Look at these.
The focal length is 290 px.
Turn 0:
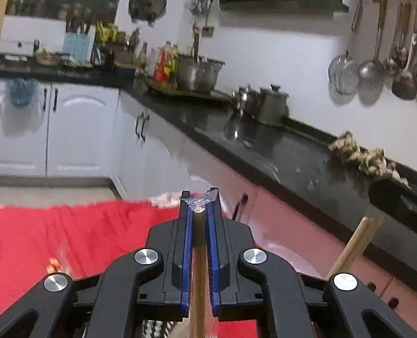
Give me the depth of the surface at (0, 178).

Roughly 143.5 centimeters

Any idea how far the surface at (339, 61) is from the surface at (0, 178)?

Roughly 190.7 centimeters

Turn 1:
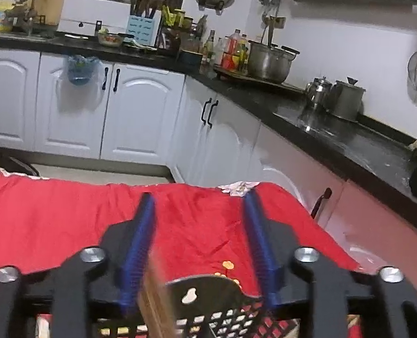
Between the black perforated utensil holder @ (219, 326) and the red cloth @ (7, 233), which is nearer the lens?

The black perforated utensil holder

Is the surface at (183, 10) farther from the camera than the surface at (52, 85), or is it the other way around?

The surface at (183, 10)

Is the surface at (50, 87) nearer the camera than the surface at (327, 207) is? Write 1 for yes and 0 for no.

0

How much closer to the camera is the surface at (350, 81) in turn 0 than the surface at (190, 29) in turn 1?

88.2 centimeters

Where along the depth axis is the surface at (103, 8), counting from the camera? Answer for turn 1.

Roughly 169.7 centimeters

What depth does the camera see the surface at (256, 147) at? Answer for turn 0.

Roughly 84.1 centimeters

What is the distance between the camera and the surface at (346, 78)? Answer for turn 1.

Roughly 121.0 centimeters

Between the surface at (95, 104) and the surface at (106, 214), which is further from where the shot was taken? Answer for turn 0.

The surface at (95, 104)

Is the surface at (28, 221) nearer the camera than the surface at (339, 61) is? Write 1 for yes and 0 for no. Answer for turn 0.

1

